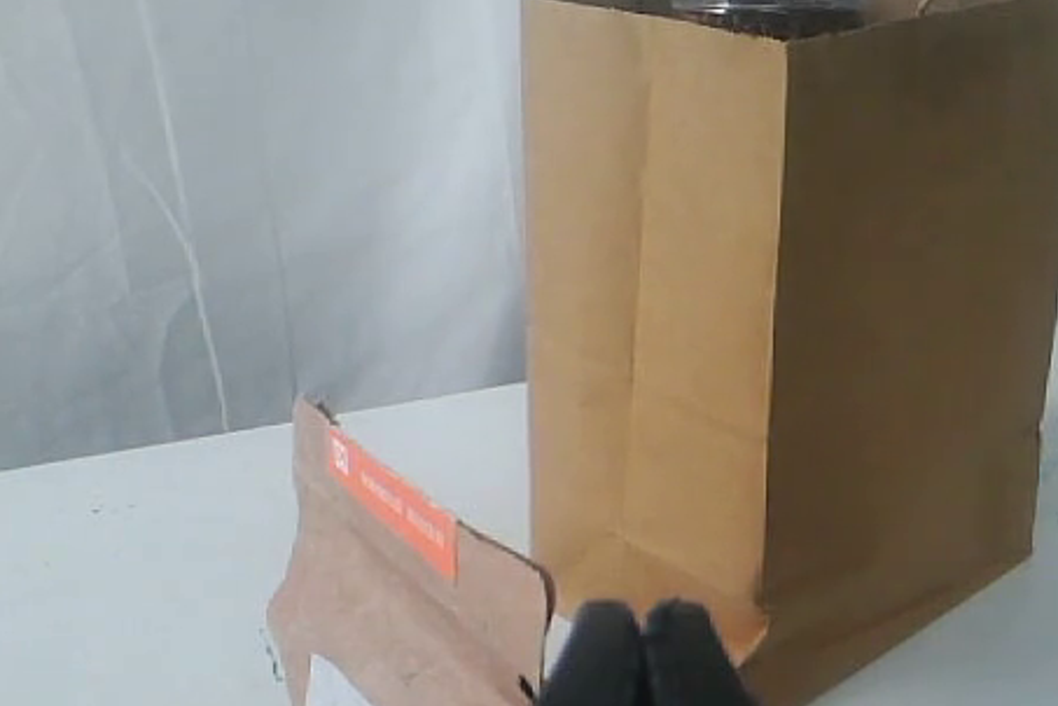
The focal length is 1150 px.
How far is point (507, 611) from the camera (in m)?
0.238
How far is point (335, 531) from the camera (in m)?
0.310
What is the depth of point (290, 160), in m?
0.787
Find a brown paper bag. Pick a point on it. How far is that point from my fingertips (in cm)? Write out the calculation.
Where the fingertips would meet: pixel (642, 685), depth ≈ 12.0 cm
Brown paper bag: pixel (797, 241), depth ≈ 35.5 cm
Forward = object depth − fingertip depth = 35.5 − 12.0 = 23.5 cm
Right of the fingertips ≈ 5.1 cm
Down from the fingertips ≈ -7.4 cm
Straight-line distance = √(forward² + right² + down²) = √(23.5² + 5.1² + (-7.4)²) = 25.2 cm
